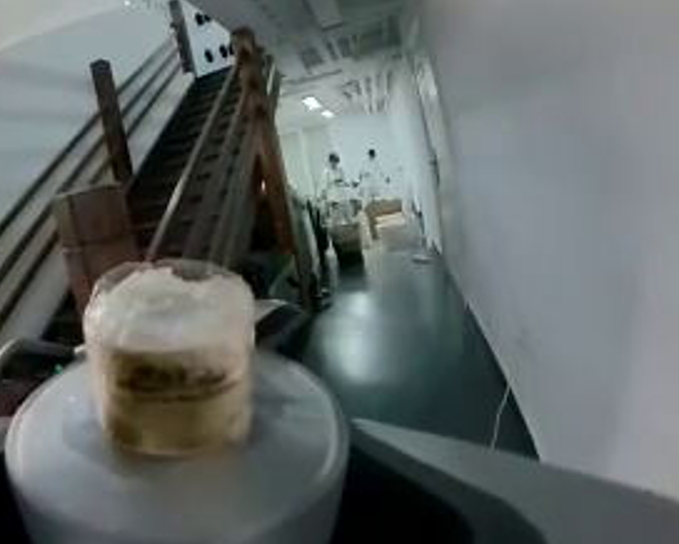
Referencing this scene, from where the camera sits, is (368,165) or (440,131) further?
(368,165)

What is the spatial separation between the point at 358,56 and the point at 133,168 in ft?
9.111

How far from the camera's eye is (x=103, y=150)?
272.2 cm

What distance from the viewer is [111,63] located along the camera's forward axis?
9.691 ft

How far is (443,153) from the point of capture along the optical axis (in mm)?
3081

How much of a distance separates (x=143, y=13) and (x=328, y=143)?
3.365 m

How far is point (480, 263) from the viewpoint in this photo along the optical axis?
2411 millimetres

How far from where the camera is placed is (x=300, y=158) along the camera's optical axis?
6.004 m

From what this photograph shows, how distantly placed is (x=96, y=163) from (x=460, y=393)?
309.2 centimetres

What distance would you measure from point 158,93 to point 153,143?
72.5 cm

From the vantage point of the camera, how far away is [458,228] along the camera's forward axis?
301.3 centimetres

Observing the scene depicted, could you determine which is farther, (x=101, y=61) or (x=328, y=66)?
(x=328, y=66)

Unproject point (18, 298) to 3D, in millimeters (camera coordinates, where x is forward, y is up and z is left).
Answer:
(1756, -218, 1922)

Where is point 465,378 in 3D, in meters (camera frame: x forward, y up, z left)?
(2.173, -0.568, -0.699)

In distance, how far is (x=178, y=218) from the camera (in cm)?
140.4

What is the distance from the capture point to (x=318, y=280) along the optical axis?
11.890ft

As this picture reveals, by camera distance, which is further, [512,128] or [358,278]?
[358,278]

